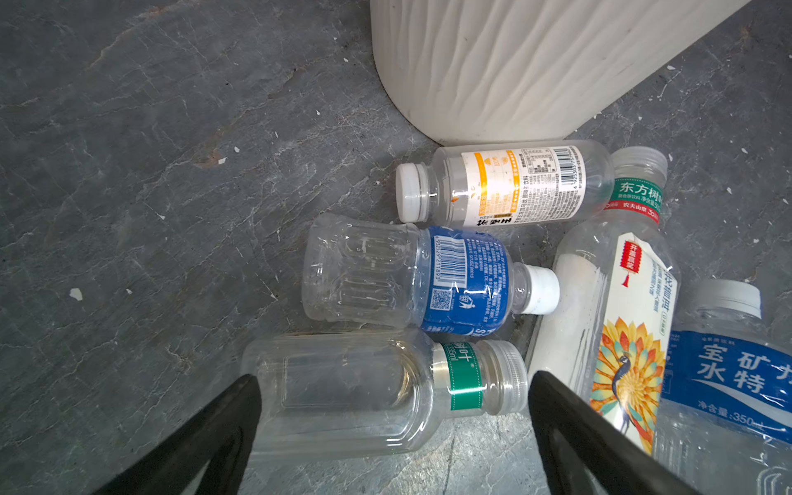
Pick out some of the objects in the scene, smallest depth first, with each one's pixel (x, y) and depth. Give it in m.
clear plastic bottle: [358, 393], 0.144 m
clear plastic bottle: [435, 279], 0.154 m
clear plastic bottle: [606, 338], 0.155 m
white ribbed bin: [460, 71], 0.166 m
clear plastic bottle: [477, 185], 0.178 m

